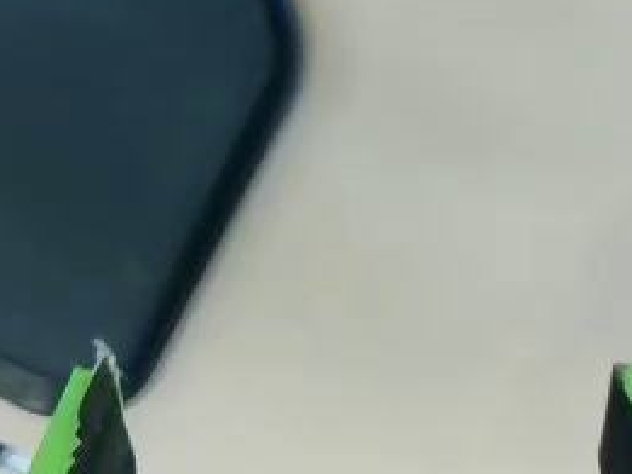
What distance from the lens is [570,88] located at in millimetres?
340

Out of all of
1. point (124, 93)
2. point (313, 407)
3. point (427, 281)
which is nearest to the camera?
point (124, 93)

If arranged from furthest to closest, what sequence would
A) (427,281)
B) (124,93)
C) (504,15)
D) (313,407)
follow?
1. (313,407)
2. (427,281)
3. (124,93)
4. (504,15)

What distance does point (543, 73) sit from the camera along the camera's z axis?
338 mm

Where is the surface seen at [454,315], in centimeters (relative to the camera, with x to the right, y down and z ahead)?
(6.2, 3.6, 39.4)

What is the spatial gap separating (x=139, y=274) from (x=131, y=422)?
0.091 metres

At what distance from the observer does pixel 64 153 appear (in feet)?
1.215

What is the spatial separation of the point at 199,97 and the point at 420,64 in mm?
90

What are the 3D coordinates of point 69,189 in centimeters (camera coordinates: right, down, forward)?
(-10.9, -2.0, 37.8)

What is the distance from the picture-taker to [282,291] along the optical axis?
0.395 m

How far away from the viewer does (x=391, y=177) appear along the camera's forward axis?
0.365 m

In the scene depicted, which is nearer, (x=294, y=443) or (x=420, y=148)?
(x=420, y=148)

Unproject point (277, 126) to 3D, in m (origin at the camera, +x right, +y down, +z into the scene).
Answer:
(-0.015, -0.043, 0.346)

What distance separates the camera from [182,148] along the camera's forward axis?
0.364 metres

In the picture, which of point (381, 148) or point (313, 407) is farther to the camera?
point (313, 407)

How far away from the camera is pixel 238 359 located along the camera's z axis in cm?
41.4

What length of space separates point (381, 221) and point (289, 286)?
0.173 ft

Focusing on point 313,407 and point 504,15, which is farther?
point 313,407

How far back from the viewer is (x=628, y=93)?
0.338 meters

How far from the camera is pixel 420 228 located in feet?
1.228

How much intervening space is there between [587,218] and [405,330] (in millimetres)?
97

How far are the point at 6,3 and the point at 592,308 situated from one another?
0.949 ft

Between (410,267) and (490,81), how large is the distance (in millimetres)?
91
